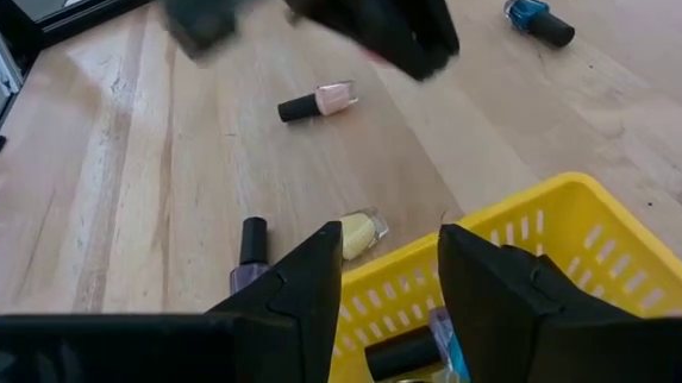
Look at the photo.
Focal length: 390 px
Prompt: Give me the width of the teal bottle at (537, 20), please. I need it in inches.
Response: 1.0

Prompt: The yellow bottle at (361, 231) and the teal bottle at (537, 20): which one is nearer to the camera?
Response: yellow bottle

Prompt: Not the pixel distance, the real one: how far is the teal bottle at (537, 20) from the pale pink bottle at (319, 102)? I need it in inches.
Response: 6.8

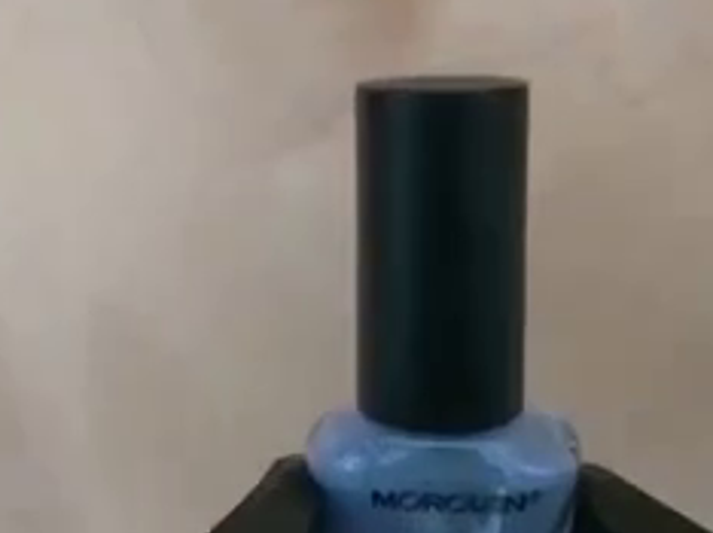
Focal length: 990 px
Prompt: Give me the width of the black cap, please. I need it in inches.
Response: 0.6

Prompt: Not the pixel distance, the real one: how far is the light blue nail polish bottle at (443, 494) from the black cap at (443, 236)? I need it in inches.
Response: 0.9

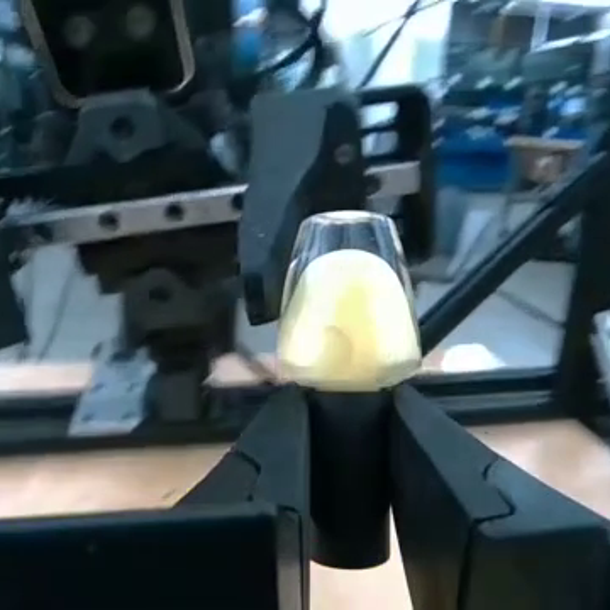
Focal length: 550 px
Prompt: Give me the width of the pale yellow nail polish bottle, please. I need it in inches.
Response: 0.9

